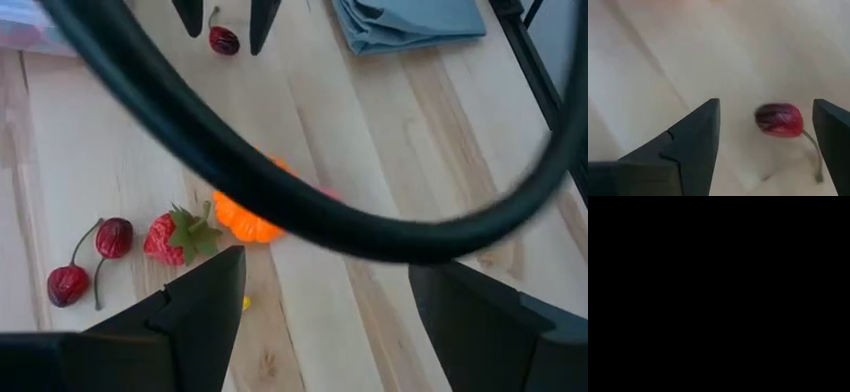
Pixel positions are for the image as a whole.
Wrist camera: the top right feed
Prompt: For alignment with the loose cherry at (x=779, y=119), how much vertical motion in the tool frame does the gripper need? Tell me briefly.
Response: A correction of 5mm down.

